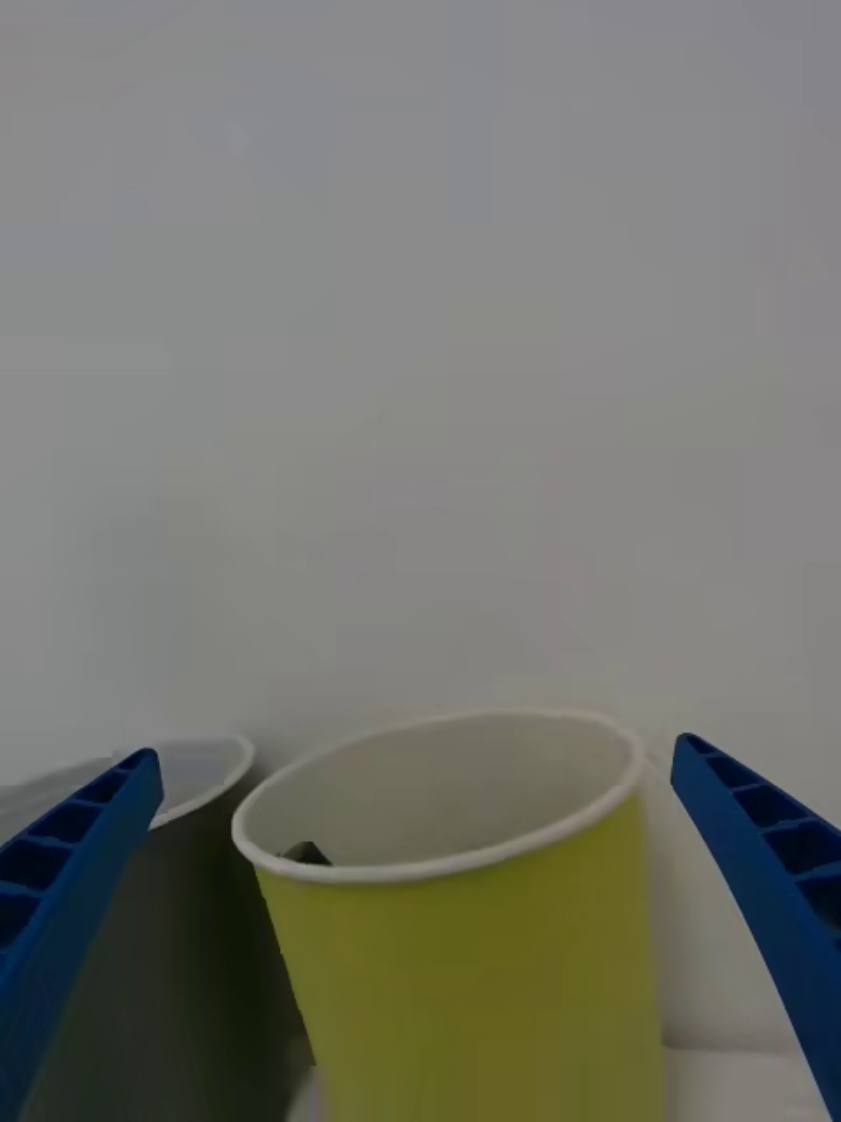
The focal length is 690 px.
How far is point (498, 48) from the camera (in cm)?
38.5
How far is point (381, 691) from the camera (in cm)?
45.9
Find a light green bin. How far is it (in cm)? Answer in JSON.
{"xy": [472, 910], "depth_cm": 25.8}
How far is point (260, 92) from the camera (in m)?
0.43
